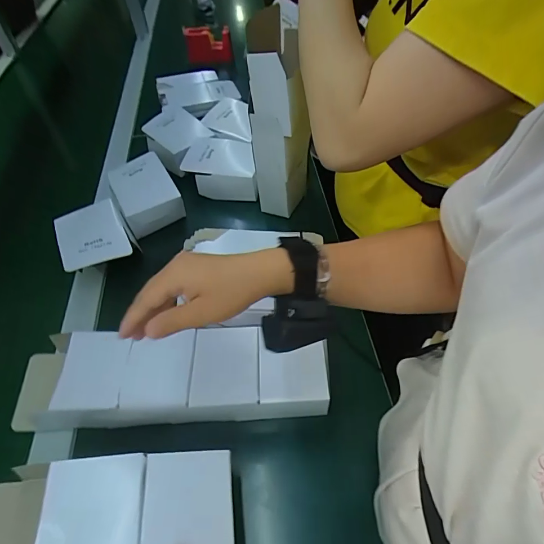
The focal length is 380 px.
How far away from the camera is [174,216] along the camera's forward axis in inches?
27.51

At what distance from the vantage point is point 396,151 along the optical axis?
0.357 m

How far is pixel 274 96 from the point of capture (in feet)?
1.758

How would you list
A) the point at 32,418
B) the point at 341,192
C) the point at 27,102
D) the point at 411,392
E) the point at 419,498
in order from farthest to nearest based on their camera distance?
the point at 27,102 → the point at 341,192 → the point at 32,418 → the point at 411,392 → the point at 419,498

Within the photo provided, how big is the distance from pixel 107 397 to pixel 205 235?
10.73 inches

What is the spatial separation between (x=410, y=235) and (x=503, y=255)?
13.7cm

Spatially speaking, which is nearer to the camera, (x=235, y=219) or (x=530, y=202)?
(x=530, y=202)

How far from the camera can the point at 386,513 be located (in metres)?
0.323

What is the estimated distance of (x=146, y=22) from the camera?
4.010 feet

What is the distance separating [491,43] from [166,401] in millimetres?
452

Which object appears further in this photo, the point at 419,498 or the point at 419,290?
the point at 419,290

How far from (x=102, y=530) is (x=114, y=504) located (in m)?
0.020

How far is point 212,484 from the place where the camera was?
36.9 cm

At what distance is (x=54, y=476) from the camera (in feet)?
1.125

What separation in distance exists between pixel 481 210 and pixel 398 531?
0.256 metres

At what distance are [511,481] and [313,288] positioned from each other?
0.181 meters

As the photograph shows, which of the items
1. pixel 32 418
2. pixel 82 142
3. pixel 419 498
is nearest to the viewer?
pixel 419 498

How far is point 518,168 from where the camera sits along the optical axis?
21.0 centimetres

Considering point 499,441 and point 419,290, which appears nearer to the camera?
point 499,441

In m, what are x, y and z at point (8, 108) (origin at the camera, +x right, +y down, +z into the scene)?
(-0.967, -0.600, 1.387)

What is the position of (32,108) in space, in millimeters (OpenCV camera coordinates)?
(-934, -638, 1475)

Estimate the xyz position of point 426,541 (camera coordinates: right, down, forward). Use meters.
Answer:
(0.116, 0.204, 0.286)

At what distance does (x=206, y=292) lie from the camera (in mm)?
295
